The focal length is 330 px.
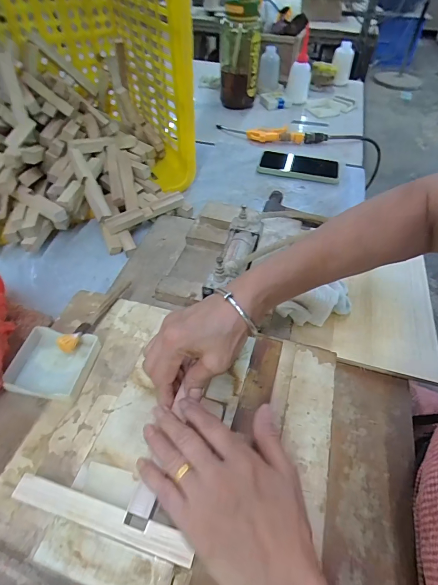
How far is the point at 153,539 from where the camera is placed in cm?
24.7

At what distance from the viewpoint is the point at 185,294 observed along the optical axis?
42.2cm

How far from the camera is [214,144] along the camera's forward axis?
2.620 feet

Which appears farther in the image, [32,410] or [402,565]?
[32,410]

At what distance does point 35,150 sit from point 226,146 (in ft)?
1.349

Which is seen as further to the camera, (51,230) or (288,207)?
(288,207)

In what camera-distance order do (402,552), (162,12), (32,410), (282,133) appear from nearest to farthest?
(402,552)
(32,410)
(162,12)
(282,133)

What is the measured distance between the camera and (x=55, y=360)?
36.2 cm

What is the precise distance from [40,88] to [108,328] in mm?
486

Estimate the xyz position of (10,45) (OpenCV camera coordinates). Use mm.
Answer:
(-379, -449, 607)

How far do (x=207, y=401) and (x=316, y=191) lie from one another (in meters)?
0.495

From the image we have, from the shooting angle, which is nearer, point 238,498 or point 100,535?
point 238,498

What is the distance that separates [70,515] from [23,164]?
496mm

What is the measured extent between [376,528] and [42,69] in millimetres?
879

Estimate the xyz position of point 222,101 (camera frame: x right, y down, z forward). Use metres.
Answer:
(0.011, -0.554, 0.973)

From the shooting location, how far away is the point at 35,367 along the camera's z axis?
0.350 metres

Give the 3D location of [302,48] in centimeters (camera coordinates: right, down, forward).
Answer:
(24.6, -71.5, 97.9)

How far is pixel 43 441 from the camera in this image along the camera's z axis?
310 mm

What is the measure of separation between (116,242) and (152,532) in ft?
1.306

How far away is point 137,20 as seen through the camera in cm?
58.5

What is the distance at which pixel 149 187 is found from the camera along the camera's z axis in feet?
2.009

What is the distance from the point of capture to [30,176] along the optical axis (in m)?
0.536

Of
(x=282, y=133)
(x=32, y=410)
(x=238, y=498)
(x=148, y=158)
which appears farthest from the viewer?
(x=282, y=133)
